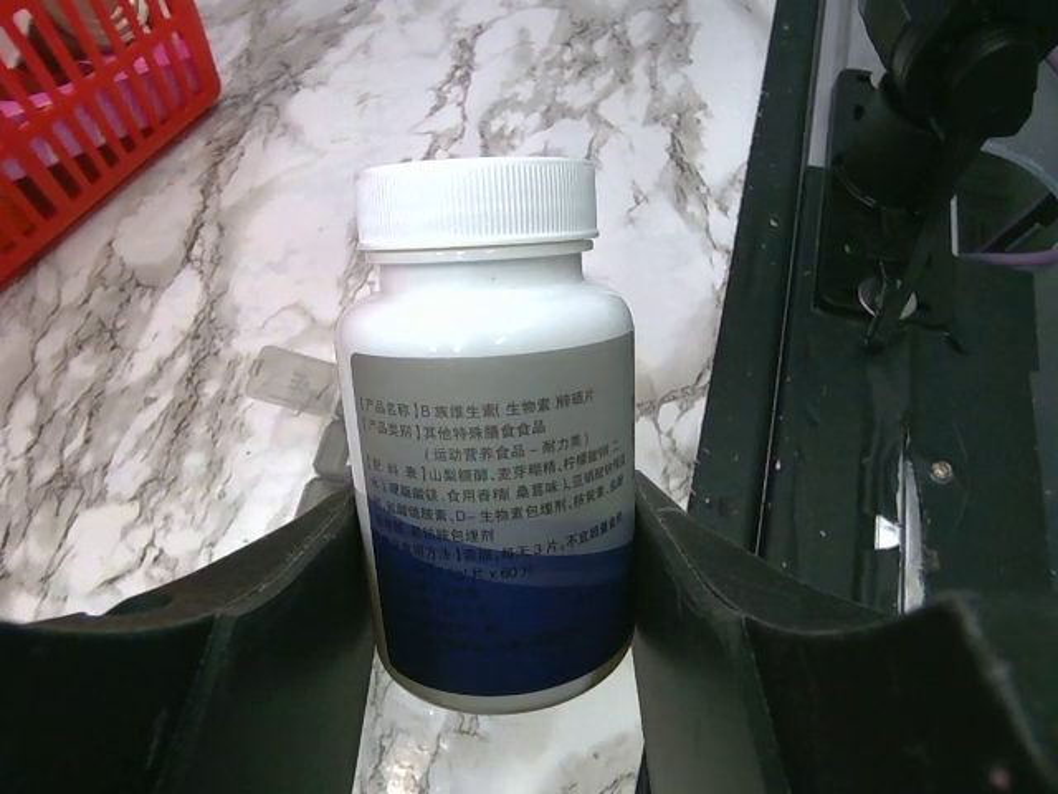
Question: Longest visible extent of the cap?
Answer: Roughly 1.4 inches.

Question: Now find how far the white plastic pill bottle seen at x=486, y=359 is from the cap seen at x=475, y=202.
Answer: Roughly 0.8 inches in a straight line.

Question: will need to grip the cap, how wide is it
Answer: roughly 0.5 inches

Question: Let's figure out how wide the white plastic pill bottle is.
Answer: 1.8 inches, roughly.

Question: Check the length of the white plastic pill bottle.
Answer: I'd put the white plastic pill bottle at 3.3 inches.

